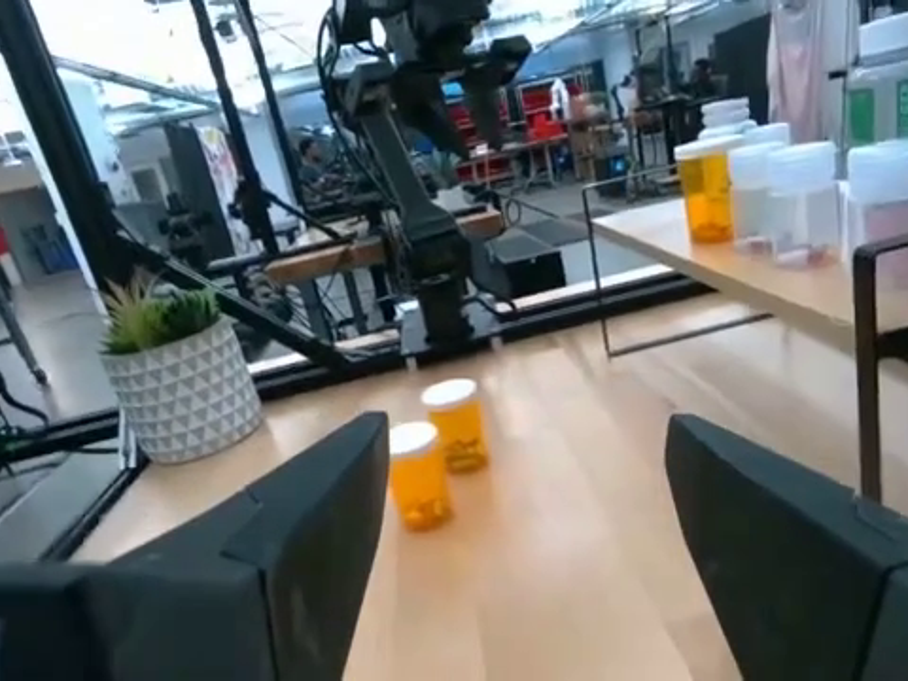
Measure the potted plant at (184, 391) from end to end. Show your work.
True size ≈ 18.9 cm
Opposite edges: (143, 281), (208, 452)
Size in the image = sqrt((208 - 143)^2 + (452 - 281)^2) = 183 px
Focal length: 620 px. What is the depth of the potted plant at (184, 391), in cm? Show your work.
Depth = focal length * true size / size in the image = 620 * 18.9 / 183 = 64.0 cm
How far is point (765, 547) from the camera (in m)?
0.077
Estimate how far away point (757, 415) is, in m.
0.490
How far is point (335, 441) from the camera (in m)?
0.090
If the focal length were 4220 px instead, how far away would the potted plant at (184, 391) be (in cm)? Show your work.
Depth = focal length * true size / size in the image = 4220 * 18.9 / 183 = 435.8 cm
